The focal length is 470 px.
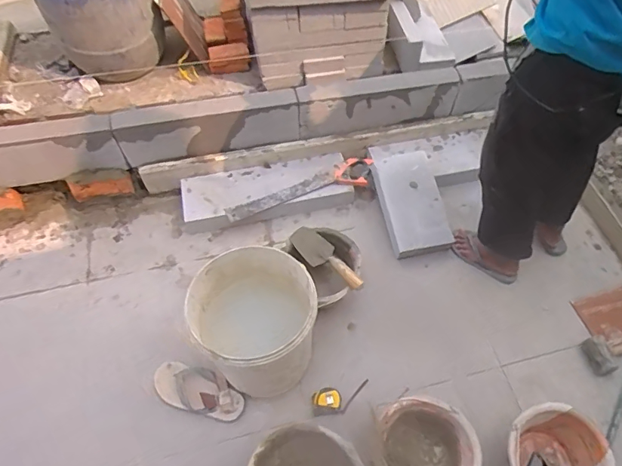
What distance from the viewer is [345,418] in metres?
1.293

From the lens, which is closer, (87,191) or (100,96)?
(87,191)

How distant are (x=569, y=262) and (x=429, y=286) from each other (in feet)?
1.671

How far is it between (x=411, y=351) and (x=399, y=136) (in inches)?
31.59

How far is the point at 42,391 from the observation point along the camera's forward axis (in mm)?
1367

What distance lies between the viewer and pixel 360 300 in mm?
1479

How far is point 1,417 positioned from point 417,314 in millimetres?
1193

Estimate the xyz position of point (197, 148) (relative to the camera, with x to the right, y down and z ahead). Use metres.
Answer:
(-0.375, -0.283, 1.602)

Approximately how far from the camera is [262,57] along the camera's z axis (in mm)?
2103

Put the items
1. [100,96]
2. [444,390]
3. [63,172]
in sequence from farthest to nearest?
[100,96] → [63,172] → [444,390]

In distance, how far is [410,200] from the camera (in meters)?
1.560

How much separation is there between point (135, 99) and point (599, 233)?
79.71 inches

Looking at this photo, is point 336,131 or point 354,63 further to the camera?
point 354,63

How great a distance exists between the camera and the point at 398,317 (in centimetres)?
144.3

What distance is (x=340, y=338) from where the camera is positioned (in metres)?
1.426

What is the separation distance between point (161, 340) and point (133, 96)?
1.276 metres

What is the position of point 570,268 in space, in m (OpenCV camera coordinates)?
(0.885, 0.120, 1.529)

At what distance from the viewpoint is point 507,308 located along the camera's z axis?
145.1cm

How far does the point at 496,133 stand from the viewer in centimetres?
110.9

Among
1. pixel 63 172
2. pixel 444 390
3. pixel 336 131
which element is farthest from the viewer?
pixel 336 131

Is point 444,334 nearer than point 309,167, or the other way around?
point 444,334

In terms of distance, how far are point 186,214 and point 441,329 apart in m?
0.918

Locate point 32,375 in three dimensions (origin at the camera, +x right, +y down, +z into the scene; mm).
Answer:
(-780, 402, 1391)
